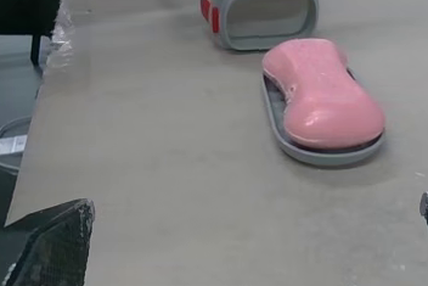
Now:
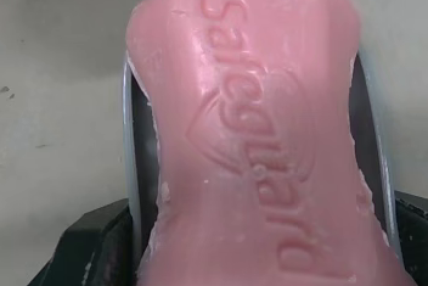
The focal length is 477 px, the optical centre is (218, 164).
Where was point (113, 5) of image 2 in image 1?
[252, 63]
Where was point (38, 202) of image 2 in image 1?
[236, 112]
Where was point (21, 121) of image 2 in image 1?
[222, 94]
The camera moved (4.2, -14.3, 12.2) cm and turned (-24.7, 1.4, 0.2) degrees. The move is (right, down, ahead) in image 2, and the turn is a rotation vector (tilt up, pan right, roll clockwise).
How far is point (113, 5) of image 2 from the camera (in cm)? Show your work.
In image 1: (252, 63)
Lens distortion: small
Without the rotation = (252, 63) rotated by (24.7, -1.4, -0.2) degrees = (245, -191)
Parallax in y = -191 - 5 = -196 px
Pixels from centre = -191 - 164 = -355 px
Depth = (focal length * move down - pixels from centre * move ahead) / parallax = (477 * (-14.3) - (-355) * 12.2) / (-196) = (-6821.1 - (-4331)) / (-196) = -2490.1 / (-196) = 12.7 cm
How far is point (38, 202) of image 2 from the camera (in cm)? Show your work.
In image 1: (236, 112)
Lens distortion: small
Without the rotation = (236, 112) rotated by (24.7, -1.4, -0.2) degrees = (225, -122)
Parallax in y = -122 - 202 = -324 px
Pixels from centre = -122 - 164 = -286 px
Depth = (focal length * move down - pixels from centre * move ahead) / parallax = (477 * (-14.3) - (-286) * 12.2) / (-324) = (-6821.1 - (-3489.2)) / (-324) = -3331.9 / (-324) = 10.3 cm
